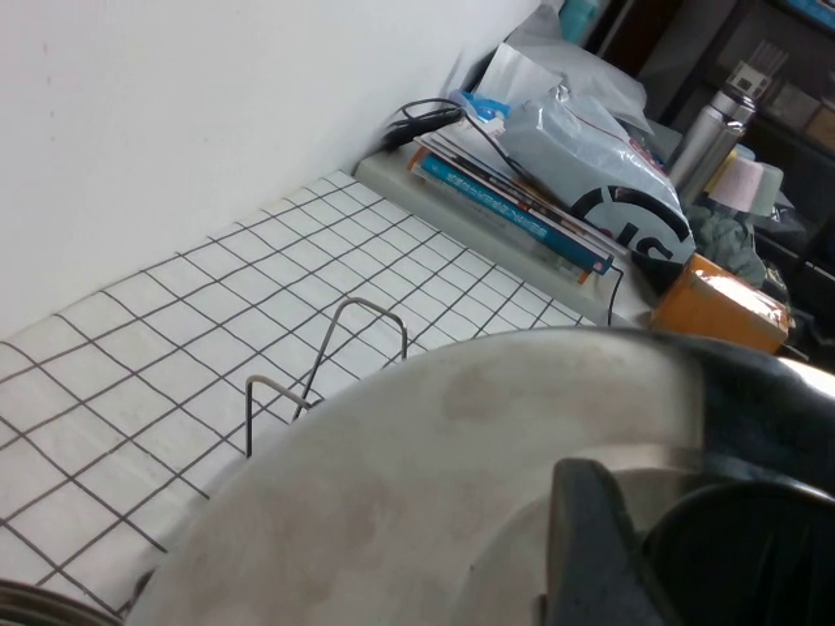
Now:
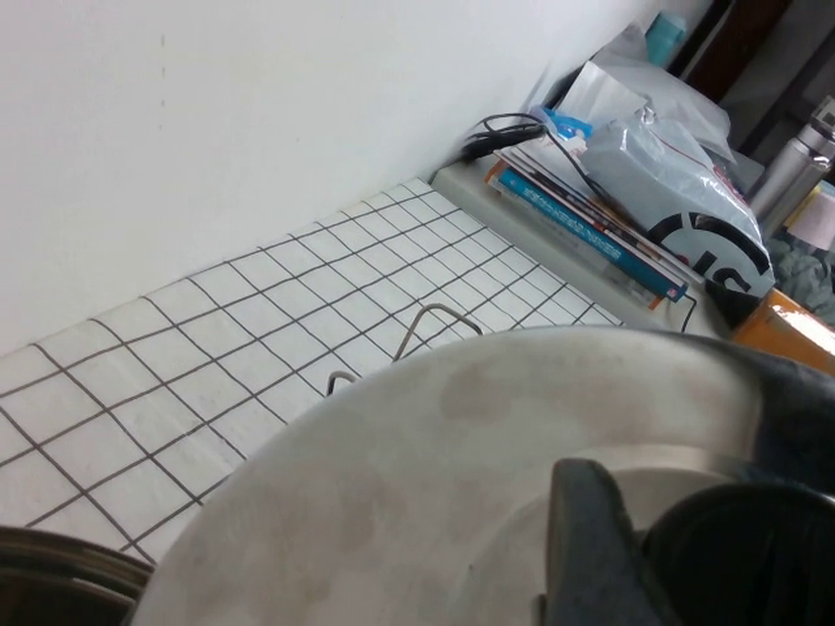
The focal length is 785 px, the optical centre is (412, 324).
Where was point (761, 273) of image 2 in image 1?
[681, 240]
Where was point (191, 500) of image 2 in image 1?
[117, 519]
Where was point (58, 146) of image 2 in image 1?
out of view
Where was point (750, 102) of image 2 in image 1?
[666, 72]
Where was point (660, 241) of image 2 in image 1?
[583, 217]
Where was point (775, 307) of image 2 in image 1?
[698, 271]
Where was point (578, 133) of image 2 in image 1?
[498, 115]
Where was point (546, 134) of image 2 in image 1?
[464, 118]
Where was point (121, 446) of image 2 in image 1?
[40, 471]
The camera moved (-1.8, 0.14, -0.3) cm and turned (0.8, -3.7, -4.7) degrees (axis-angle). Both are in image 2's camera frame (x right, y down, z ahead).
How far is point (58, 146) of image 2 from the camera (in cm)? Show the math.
Match in image 1: out of view, so can't triangulate
Estimated depth ≈ 42.0 cm
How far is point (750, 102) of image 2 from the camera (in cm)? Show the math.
Match in image 1: (666, 72)
Lens distortion: small
Corrected for the turn = (666, 72) rotated by (-0.8, 3.7, 4.7) degrees = (742, 102)
Parallax in x = 742 − 750 = -8 px, too small to triangulate
Estimated depth ≈ 255.1 cm
